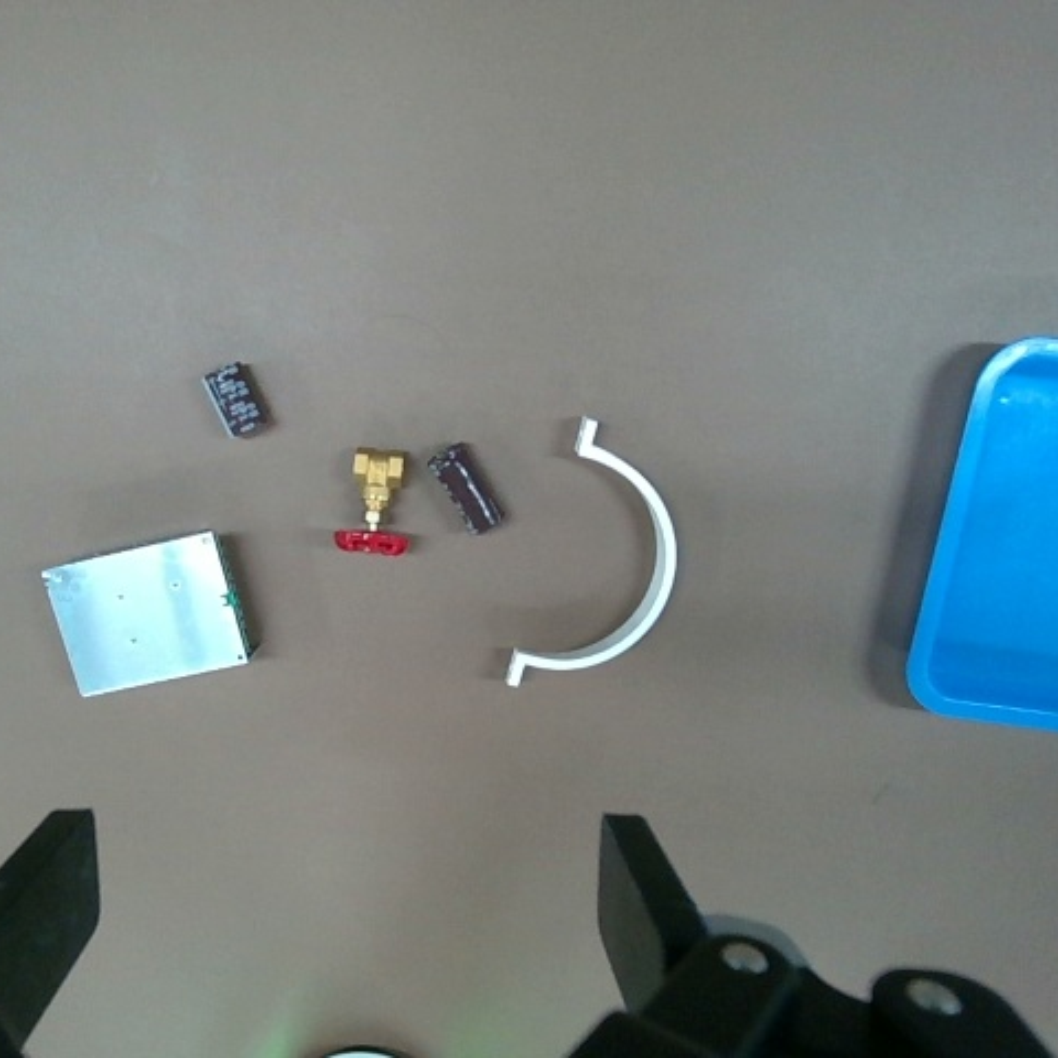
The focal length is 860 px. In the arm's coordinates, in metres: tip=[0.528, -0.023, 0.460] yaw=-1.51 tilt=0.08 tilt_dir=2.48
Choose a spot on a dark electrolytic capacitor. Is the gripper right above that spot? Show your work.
Dark electrolytic capacitor: pixel (455, 468)
Where the gripper would land: (421, 529)
Error right in the image ~ 0.024 m
Error up in the image ~ 0.046 m
Image right, in the arm's axes = (cos(yaw), sin(yaw)) = (cos(-1.51), sin(-1.51)) = (0.061, -0.998)
Image up, in the arm's axes = (-sin(yaw), cos(yaw)) = (0.998, 0.061)
Move = error right * image right + error up * image up = 0.024 * (0.061, -0.998) + 0.046 * (0.998, 0.061) = (0.047, -0.021) m
New position = tip + move = (0.528, -0.023) + (0.047, -0.021) = (0.575, -0.044) m
Length of the move = sqrt(0.047**2 + (-0.021)**2) = 0.051 m
Lined up (within 0.02 m)? 0.051 >= 0.02, so no
